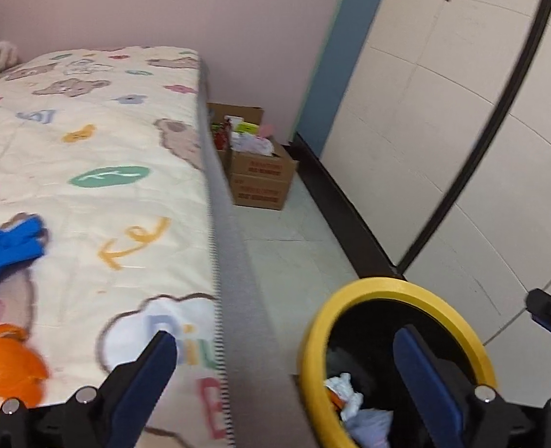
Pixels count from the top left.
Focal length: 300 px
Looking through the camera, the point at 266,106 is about 1.65 m away.
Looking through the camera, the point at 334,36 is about 1.34 m away.
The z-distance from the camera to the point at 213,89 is 1.49 m.
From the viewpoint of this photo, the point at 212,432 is 0.16 m away.
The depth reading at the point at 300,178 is 1.70 m.
